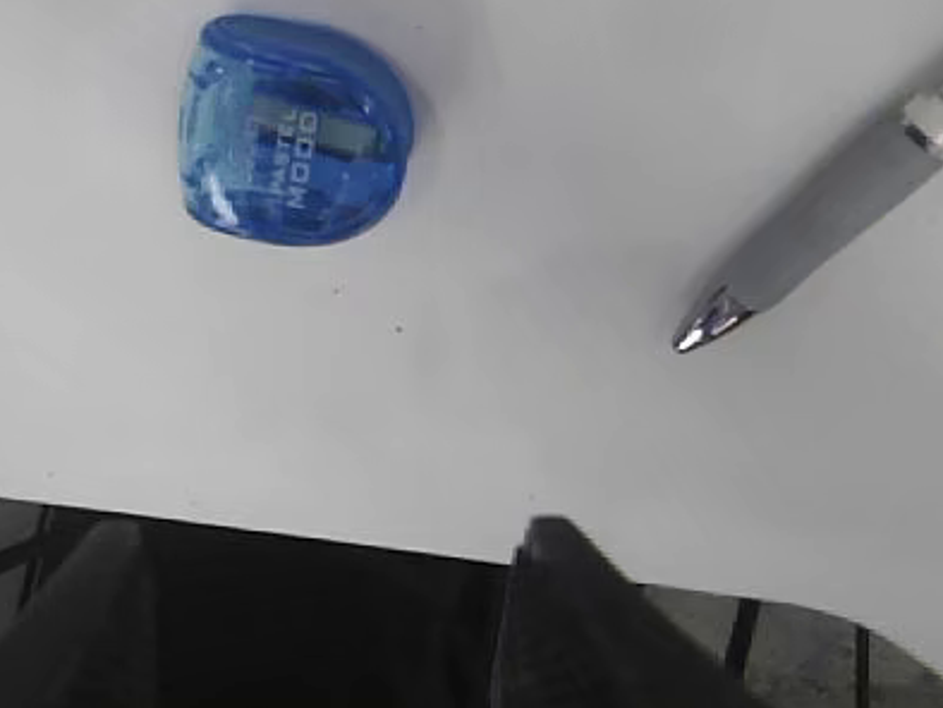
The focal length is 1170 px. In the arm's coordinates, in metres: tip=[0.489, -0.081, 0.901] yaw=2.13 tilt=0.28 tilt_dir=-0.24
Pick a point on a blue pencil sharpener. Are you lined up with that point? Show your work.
Blue pencil sharpener: at (295, 113)
Spot straight below the gripper: (437, 98)
Offset right in the image: about -0.023 m
Offset up in the image: about 0.003 m
Image right, in the arm's axes = (cos(yaw), sin(yaw)) = (cos(2.13), sin(2.13)) = (-0.531, 0.848)
Image up, in the arm's axes = (-sin(yaw), cos(yaw)) = (-0.848, -0.531)
Move = offset right * image right + offset up * image up = -0.023 * (-0.531, 0.848) + 0.003 * (-0.848, -0.531) = (0.010, -0.021) m
Goal = tip + move = (0.489, -0.081) + (0.010, -0.021) = (0.499, -0.102) m
Length of the move = sqrt(0.010^2 + (-0.021)^2) = 0.023 m
Lined up (within 0.02 m)? 0.023 >= 0.02, so no
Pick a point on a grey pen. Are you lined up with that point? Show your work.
Grey pen: at (881, 163)
Spot straight below the gripper: (437, 98)
Offset right in the image: about 0.074 m
Offset up in the image: about -0.002 m
Image right, in the arm's axes = (cos(yaw), sin(yaw)) = (cos(2.13), sin(2.13)) = (-0.531, 0.848)
Image up, in the arm's axes = (-sin(yaw), cos(yaw)) = (-0.848, -0.531)
Move = offset right * image right + offset up * image up = 0.074 * (-0.531, 0.848) + (-0.002) * (-0.848, -0.531) = (-0.038, 0.064) m
Goal = tip + move = (0.489, -0.081) + (-0.038, 0.064) = (0.451, -0.017) m
Length of the move = sqrt((-0.038)^2 + 0.064^2) = 0.074 m
Lined up (within 0.02 m)? 0.074 >= 0.02, so no
